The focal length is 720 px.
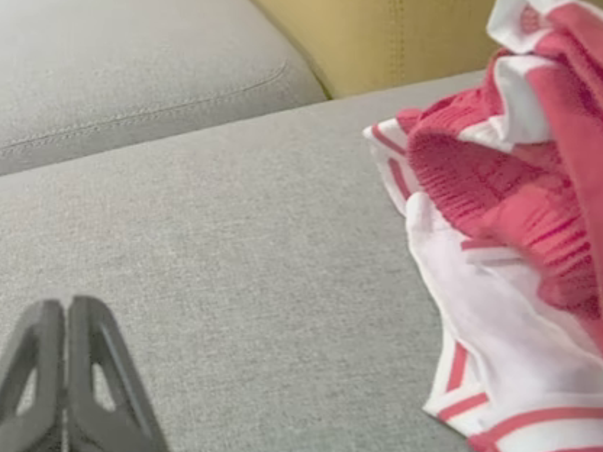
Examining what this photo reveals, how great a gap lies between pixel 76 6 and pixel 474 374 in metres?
0.82

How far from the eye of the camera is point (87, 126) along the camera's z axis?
0.62 metres

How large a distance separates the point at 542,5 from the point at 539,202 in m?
0.05

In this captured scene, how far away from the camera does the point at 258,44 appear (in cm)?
72.3

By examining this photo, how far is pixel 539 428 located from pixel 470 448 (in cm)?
2.4

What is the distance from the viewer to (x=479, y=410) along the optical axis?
21.8cm

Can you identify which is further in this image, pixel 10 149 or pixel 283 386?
pixel 10 149

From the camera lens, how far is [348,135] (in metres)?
0.41

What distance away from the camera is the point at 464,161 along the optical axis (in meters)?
0.24

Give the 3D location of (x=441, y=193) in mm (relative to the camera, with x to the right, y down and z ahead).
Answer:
(42, -10, 257)

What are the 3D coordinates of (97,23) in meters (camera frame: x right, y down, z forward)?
(-0.224, -0.233, 0.801)

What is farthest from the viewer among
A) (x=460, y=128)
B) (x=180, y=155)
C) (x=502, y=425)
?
(x=180, y=155)

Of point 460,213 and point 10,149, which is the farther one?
point 10,149

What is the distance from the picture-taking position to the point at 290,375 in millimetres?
242

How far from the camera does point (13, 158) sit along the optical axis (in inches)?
23.87

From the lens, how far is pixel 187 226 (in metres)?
0.33

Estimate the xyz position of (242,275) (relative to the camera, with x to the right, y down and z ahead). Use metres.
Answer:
(-0.023, 0.020, 0.291)

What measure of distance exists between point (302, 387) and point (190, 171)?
0.18 metres

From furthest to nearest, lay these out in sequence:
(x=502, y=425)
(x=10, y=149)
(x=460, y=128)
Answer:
(x=10, y=149), (x=460, y=128), (x=502, y=425)

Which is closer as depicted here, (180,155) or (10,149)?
(180,155)

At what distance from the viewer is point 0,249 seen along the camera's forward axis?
0.33 meters

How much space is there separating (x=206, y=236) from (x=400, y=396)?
0.394 feet

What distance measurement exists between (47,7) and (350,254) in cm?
77.9
